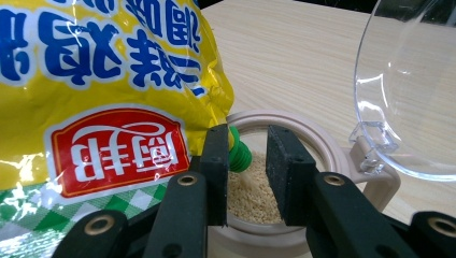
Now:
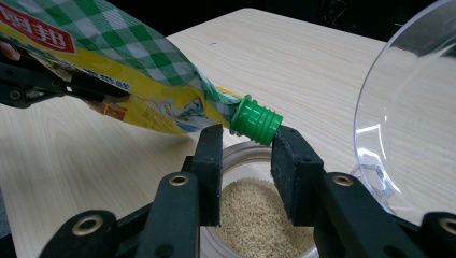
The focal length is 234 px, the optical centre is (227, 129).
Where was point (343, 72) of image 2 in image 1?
[344, 49]
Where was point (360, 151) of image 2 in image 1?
[361, 104]
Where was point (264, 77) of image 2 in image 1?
[263, 59]
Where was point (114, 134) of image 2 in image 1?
hidden
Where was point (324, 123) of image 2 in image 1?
[326, 99]
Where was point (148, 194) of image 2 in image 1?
hidden
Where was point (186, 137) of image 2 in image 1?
hidden
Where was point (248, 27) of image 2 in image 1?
[246, 11]
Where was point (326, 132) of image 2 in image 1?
[328, 108]
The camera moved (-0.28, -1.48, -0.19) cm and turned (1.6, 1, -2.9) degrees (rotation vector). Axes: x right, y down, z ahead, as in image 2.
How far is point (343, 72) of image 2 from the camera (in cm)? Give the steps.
Same point in image 1: (344, 49)
Lens distortion: small
With the camera's turn undone = (344, 49) rotated by (-1.6, -1, 2.9) degrees = (342, 63)
Disparity in y = 63 - 72 = -9 px, too small to triangulate
Depth by eye ≈ 36.9 cm
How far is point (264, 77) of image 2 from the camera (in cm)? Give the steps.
Same point in image 1: (263, 59)
Lens distortion: small
With the camera's turn undone = (263, 59) rotated by (-1.6, -1, 2.9) degrees = (262, 68)
Disparity in y = 68 - 77 = -9 px, too small to triangulate
Depth by eye ≈ 37.1 cm
